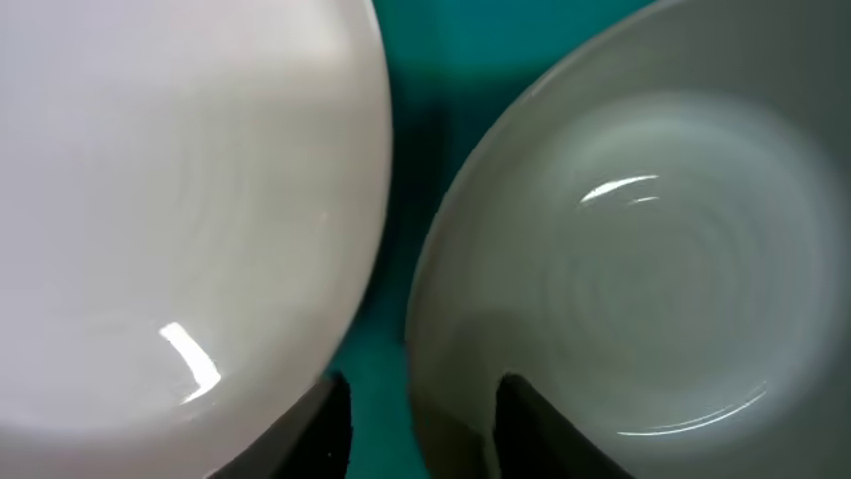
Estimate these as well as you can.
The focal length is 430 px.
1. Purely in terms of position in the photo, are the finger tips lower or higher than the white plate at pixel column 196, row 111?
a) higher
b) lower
b
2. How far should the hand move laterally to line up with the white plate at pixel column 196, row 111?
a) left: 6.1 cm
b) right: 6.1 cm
a
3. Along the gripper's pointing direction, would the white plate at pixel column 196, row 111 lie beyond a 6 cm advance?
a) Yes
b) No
b
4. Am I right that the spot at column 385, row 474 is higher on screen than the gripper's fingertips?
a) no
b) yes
a
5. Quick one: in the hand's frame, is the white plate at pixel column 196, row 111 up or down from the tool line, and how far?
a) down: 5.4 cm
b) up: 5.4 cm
b
